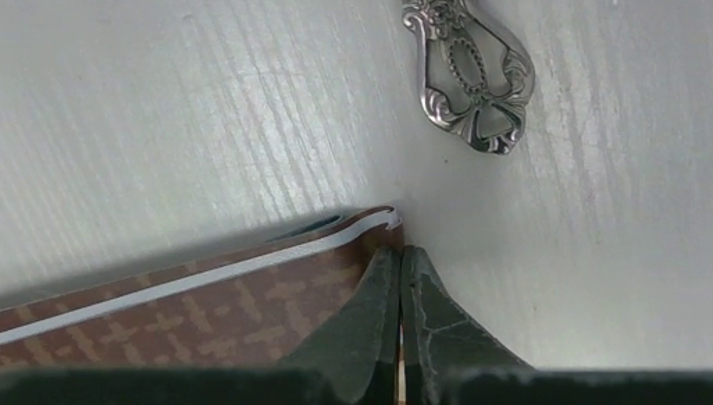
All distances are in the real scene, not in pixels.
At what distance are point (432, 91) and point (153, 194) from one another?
74mm

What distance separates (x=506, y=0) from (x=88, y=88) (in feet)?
0.318

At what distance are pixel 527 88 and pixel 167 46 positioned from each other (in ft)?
0.263

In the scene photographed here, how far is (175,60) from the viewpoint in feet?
0.452

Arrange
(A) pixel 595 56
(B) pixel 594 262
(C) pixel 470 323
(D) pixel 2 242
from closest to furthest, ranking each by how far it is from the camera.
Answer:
1. (C) pixel 470 323
2. (A) pixel 595 56
3. (B) pixel 594 262
4. (D) pixel 2 242

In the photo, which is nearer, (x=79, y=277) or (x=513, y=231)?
(x=513, y=231)

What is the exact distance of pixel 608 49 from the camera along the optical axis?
123mm

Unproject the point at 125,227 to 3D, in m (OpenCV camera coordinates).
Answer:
(-0.058, 0.006, 0.158)

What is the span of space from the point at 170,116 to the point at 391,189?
54 millimetres

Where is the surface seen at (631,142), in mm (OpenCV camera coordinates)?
(62, -14, 131)

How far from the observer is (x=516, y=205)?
14.1cm

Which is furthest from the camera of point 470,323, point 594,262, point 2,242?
point 2,242

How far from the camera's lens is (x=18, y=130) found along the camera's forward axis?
0.151 metres

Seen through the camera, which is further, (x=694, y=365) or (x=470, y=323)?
(x=694, y=365)

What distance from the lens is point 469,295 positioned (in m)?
0.153

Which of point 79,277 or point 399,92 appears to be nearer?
point 399,92

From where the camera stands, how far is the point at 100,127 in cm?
14.7

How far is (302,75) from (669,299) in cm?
10.6

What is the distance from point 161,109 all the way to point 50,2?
32 mm

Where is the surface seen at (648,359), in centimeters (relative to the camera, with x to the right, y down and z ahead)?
(7.8, 4.2, 15.5)

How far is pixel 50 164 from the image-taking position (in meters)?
0.154

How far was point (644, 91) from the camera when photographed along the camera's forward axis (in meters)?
0.126

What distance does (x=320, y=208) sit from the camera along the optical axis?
0.486 ft
